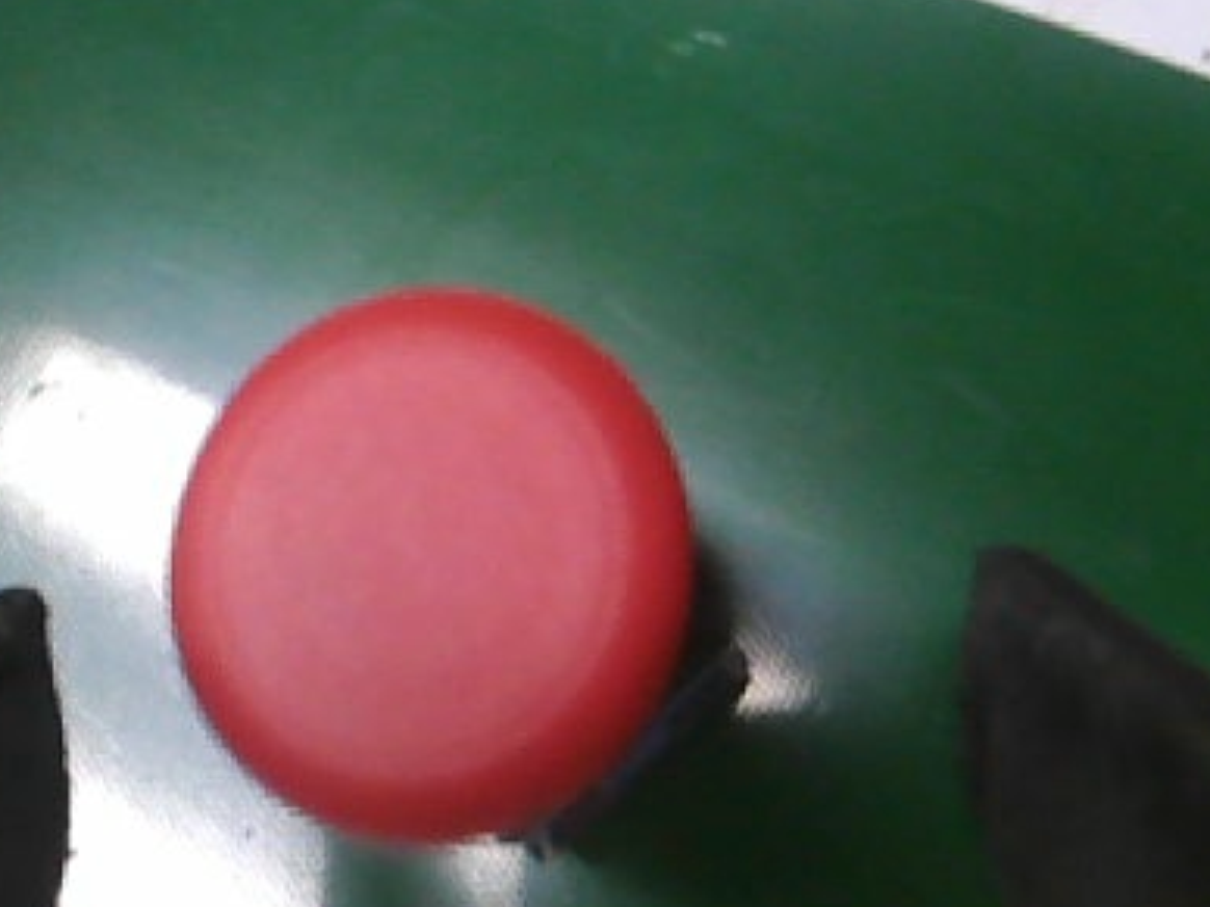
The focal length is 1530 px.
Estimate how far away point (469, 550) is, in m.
0.107
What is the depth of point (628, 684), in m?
0.104
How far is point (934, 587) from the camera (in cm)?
17.1
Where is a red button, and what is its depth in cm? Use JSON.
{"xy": [428, 568], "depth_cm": 10.7}
